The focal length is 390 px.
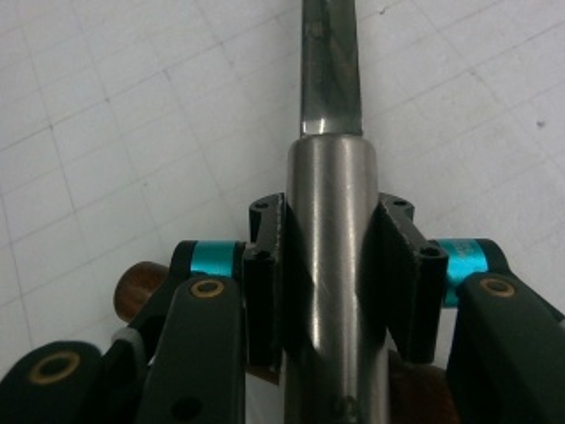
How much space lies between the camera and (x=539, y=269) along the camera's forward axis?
0.105 m

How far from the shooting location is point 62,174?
13.7 centimetres

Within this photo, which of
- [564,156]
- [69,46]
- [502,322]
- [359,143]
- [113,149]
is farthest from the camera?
[69,46]

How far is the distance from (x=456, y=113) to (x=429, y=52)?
0.027 m

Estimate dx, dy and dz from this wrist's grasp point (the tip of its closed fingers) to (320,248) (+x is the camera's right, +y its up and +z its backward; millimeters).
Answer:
(-2, -2, 28)

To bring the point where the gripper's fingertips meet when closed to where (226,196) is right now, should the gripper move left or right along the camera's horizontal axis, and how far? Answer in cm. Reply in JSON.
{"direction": "left", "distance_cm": 2.9}

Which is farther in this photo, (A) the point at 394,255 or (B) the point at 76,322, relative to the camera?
(B) the point at 76,322

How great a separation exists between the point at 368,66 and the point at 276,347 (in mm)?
104

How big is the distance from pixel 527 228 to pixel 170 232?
108 mm

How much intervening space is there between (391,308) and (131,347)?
0.051 metres

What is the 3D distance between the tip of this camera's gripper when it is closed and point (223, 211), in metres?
0.032

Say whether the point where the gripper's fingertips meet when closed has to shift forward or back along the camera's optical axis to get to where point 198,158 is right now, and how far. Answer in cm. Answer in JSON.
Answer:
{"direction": "forward", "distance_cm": 2.0}

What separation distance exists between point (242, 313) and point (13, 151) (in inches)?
5.08

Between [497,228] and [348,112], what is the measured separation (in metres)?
0.056

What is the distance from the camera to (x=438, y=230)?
113 millimetres

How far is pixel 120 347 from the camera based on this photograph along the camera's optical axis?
63 millimetres

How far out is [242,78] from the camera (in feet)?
0.463

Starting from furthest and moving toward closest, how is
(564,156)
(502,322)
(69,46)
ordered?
(69,46) > (564,156) > (502,322)

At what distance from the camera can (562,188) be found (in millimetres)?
112

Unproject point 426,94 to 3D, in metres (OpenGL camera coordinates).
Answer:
(0.049, 0.040, -0.129)

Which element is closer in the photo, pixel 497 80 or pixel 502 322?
pixel 502 322

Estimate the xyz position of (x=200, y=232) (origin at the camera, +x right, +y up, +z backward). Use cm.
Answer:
(-2.6, -0.6, -12.3)

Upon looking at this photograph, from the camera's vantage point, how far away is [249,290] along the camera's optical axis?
71 mm

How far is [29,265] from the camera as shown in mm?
127

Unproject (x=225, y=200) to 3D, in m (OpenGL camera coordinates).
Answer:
(-0.019, 0.004, -0.125)

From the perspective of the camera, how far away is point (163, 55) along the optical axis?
0.492ft

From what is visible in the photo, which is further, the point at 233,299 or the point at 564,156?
the point at 564,156
